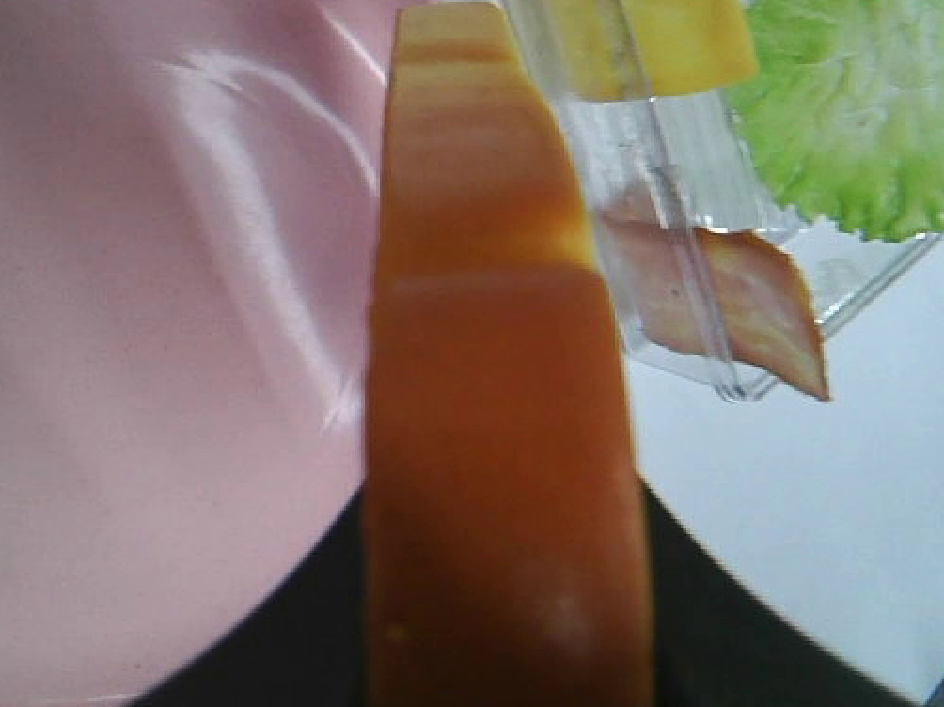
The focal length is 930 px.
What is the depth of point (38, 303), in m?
0.205
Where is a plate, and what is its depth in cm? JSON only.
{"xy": [102, 324], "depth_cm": 21.2}
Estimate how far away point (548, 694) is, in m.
0.064
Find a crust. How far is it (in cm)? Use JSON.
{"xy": [501, 474], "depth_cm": 6.6}
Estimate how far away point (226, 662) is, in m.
0.071
